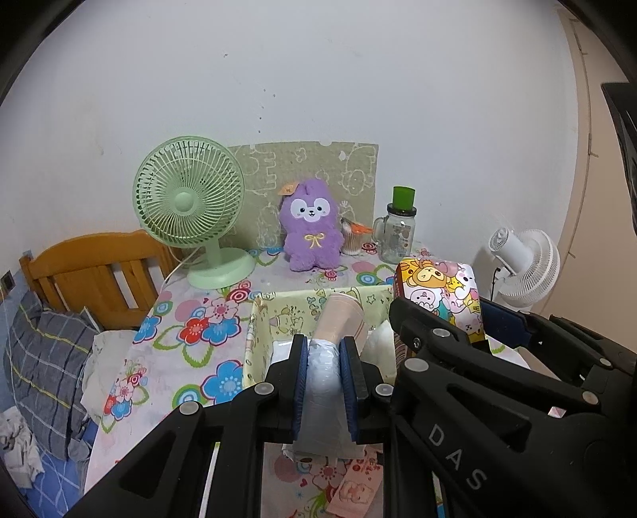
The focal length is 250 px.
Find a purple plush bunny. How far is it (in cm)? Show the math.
Location: (311, 227)
Edge pixels: (284, 229), (337, 221)
Apparent span = √((337 − 284)² + (229 − 221)²) = 54 px
True span ≈ 12.6 cm
Depth = focal length × true span ÷ apparent span = 250 × 12.6 ÷ 54 = 58.3 cm
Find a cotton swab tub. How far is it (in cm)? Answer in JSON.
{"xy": [352, 239], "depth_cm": 60.7}
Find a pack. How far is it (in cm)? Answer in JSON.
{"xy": [438, 291], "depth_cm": 12.3}
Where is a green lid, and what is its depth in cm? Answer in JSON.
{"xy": [403, 199], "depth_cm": 51.2}
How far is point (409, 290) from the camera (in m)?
0.129
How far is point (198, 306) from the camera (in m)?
0.451
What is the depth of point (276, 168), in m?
0.566
